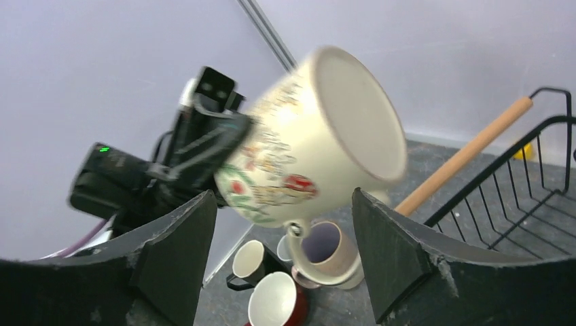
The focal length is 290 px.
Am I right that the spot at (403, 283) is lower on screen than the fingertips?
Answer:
yes
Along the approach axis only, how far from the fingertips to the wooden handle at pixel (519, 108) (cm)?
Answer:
21.2cm
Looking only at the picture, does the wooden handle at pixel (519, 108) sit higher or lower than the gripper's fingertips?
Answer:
higher
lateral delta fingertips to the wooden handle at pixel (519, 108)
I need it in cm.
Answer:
30.2cm to the right
